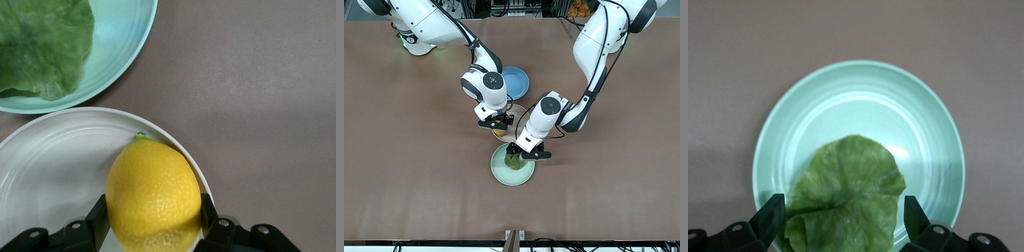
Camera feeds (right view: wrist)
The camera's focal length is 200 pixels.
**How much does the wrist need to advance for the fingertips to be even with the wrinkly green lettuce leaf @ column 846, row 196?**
0.8 in.

